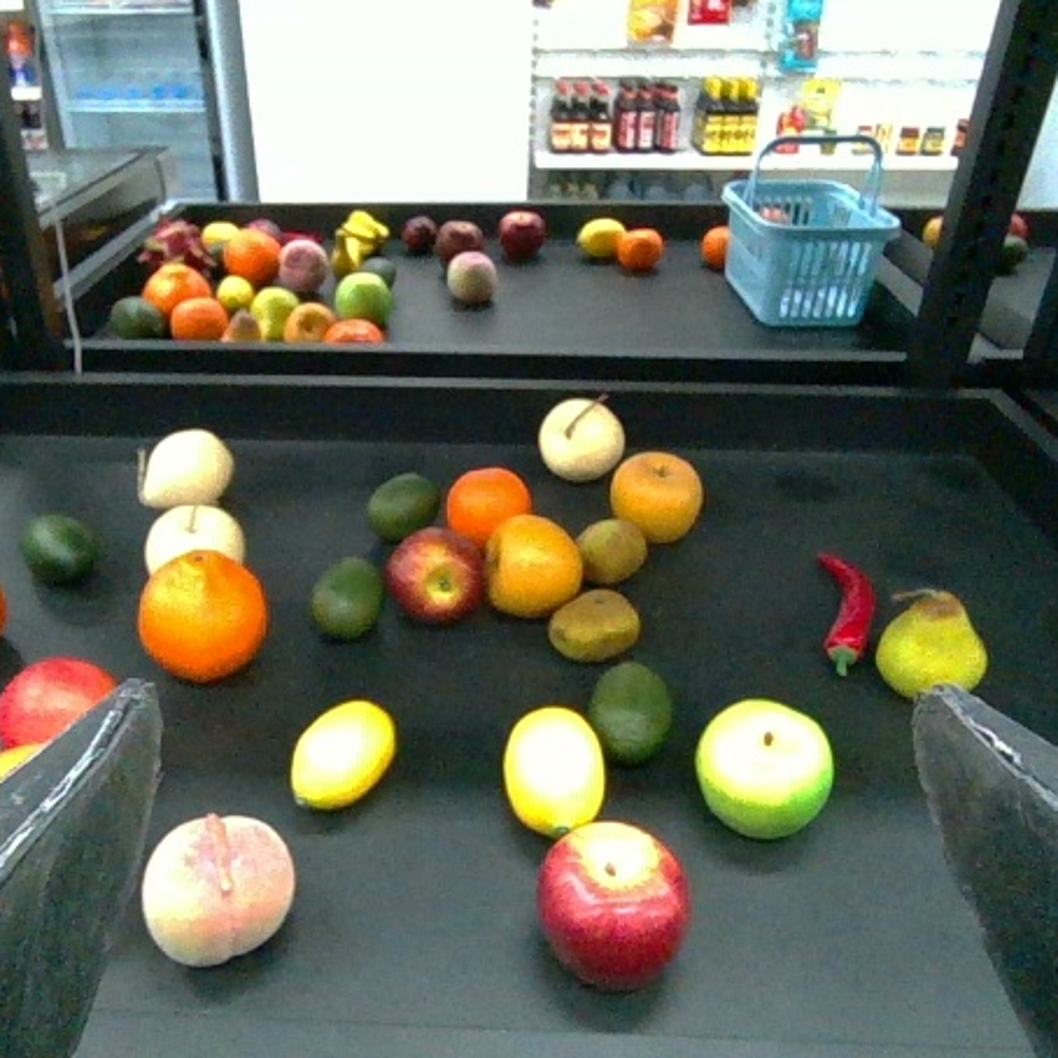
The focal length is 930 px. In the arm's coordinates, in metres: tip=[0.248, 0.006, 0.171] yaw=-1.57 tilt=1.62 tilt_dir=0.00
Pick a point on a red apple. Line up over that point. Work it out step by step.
Red apple: at (614, 903)
Where the gripper would land: below the image
Gap right in the image ≈ 0.065 m
Gap up in the image ≈ 0.258 m
Image right, in the arm's axes = (cos(yaw), sin(yaw)) = (cos(-1.57), sin(-1.57)) = (0.001, -1.000)
Image up, in the arm's axes = (-sin(yaw), cos(yaw)) = (1.000, 0.001)
Move = gap right · image right + gap up · image up = 0.065 · (0.001, -1.000) + 0.258 · (1.000, 0.001) = (0.258, -0.065) m
New position = tip + move = (0.248, 0.006) + (0.258, -0.065) = (0.506, -0.059) m
Length of the move = √(0.258² + (-0.065)²) = 0.266 m
Lined up already (within 0.02 m)? 0.266 ≥ 0.02, so no
